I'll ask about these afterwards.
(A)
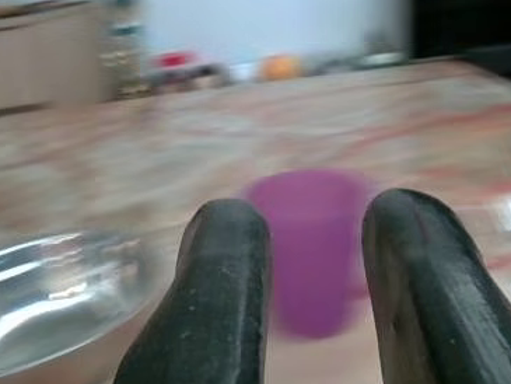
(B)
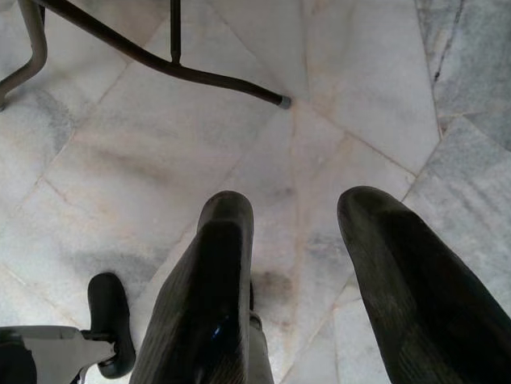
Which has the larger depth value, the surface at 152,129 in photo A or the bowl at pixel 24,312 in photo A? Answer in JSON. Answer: {"value": "surface at 152,129 in photo A"}
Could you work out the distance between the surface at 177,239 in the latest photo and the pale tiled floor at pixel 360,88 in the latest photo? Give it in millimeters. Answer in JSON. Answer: {"value_mm": 483}
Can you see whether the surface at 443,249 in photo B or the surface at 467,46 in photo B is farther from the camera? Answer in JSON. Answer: {"value": "surface at 467,46 in photo B"}
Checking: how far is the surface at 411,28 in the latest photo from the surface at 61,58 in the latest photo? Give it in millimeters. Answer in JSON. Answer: {"value_mm": 751}
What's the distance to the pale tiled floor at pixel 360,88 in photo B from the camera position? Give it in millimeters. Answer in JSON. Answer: {"value_mm": 672}
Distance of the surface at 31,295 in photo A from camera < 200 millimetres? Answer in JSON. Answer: {"value": false}
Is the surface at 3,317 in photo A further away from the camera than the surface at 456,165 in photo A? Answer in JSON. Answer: {"value": false}
